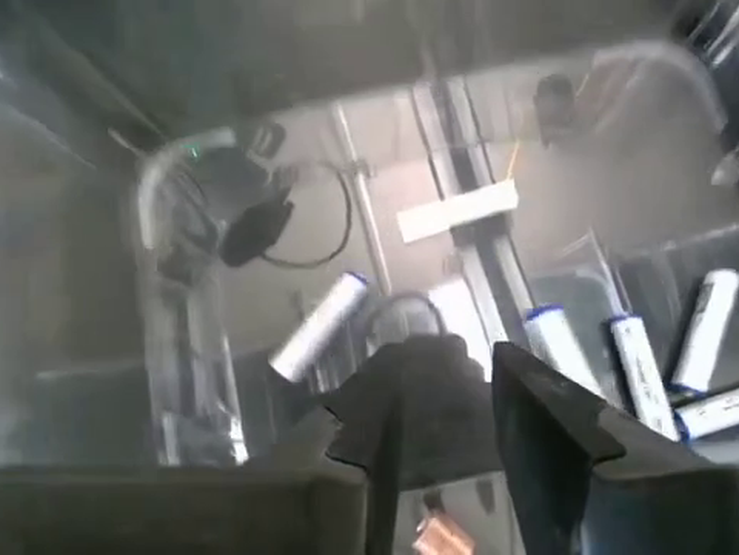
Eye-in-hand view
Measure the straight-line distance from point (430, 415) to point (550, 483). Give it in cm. 10.5 centimeters
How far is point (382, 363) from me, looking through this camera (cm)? 9.3 centimeters
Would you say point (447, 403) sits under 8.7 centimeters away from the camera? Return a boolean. false
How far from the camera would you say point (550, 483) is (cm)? 7.1 centimeters
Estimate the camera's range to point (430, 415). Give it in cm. 17.4 centimeters
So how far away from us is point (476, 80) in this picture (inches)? 7.9 inches
